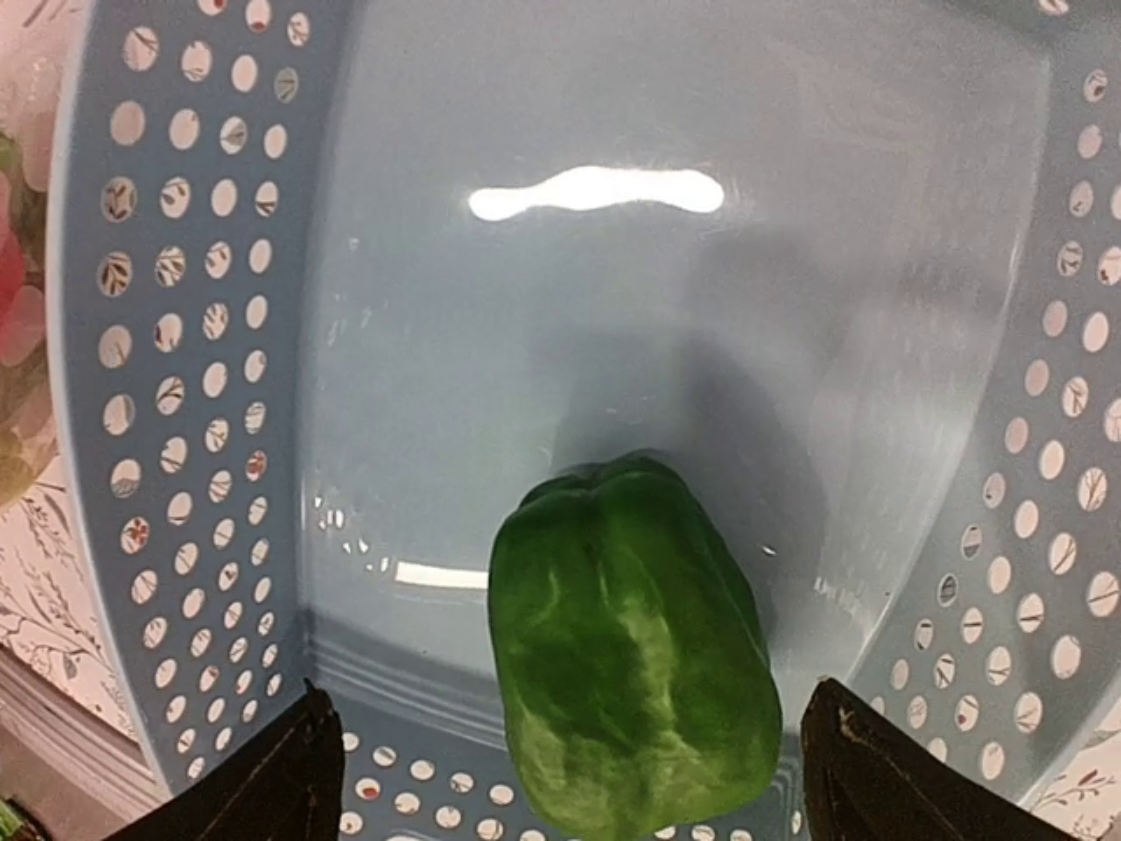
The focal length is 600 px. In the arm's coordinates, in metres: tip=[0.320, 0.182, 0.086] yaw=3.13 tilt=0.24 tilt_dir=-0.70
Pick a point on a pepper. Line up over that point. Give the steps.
Pepper: at (634, 649)
Spot straight below the gripper: (590, 646)
Error right in the picture ≈ 0.009 m
Error up in the picture ≈ 0.000 m
Picture right, in the arm's axes = (cos(yaw), sin(yaw)) = (cos(3.13), sin(3.13)) = (-1.000, 0.012)
Picture up, in the arm's axes = (-sin(yaw), cos(yaw)) = (-0.012, -1.000)
Move = error right * picture right + error up * picture up = 0.009 * (-1.000, 0.012) + 0.000 * (-0.012, -1.000) = (-0.009, 0.000) m
New position = tip + move = (0.320, 0.182) + (-0.009, 0.000) = (0.311, 0.182) m
Length of the move = sqrt((-0.009)^2 + 0.000^2) = 0.009 m
Lined up to begin with (within 0.02 m)? 0.009 < 0.02, so yes
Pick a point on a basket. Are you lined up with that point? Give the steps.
Basket: at (176, 351)
Spot straight below the gripper: (590, 646)
Error right in the picture ≈ -0.092 m
Error up in the picture ≈ 0.061 m
Picture right, in the arm's axes = (cos(yaw), sin(yaw)) = (cos(3.13), sin(3.13)) = (-1.000, 0.012)
Picture up, in the arm's axes = (-sin(yaw), cos(yaw)) = (-0.012, -1.000)
Move = error right * picture right + error up * picture up = -0.092 * (-1.000, 0.012) + 0.061 * (-0.012, -1.000) = (0.091, -0.062) m
New position = tip + move = (0.320, 0.182) + (0.091, -0.062) = (0.411, 0.120) m
Length of the move = sqrt(0.091^2 + (-0.062)^2) = 0.110 m
Lined up (within 0.02 m)? 0.110 >= 0.02, so no
